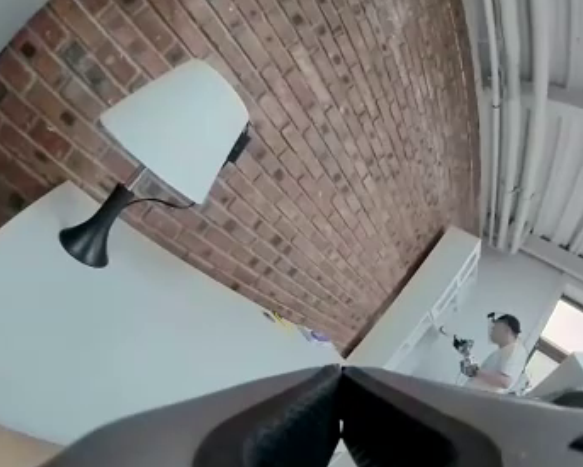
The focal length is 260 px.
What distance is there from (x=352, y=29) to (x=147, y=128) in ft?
2.779

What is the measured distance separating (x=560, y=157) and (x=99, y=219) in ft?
9.147

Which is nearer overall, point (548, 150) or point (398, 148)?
point (398, 148)

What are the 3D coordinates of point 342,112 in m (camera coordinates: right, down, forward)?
(0.183, -0.464, 0.918)

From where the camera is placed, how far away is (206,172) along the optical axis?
409 millimetres

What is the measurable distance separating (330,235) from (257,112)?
62.7 centimetres

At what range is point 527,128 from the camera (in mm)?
1495

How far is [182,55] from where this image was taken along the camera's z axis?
1.937 ft

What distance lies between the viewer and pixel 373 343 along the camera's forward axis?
1.658 metres

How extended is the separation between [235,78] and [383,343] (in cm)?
172.6

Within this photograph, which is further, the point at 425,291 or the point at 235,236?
the point at 425,291

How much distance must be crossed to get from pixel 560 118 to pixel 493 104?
25.32 inches

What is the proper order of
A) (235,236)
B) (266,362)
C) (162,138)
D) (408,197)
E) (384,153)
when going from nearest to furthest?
(162,138) → (266,362) → (235,236) → (384,153) → (408,197)

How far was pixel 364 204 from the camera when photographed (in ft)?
3.955

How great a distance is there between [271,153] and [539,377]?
142.70 inches

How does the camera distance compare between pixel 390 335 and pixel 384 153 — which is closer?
pixel 384 153

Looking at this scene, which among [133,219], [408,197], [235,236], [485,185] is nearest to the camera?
[133,219]

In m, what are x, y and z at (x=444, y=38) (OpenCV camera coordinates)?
(0.748, -1.040, 1.000)

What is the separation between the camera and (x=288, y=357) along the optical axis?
2.407 feet

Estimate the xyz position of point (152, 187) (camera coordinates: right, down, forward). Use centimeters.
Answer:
(-39.4, -12.8, 70.0)

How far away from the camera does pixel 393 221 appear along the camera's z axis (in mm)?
1408

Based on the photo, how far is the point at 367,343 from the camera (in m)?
1.678

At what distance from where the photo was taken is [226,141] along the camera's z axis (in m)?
0.418
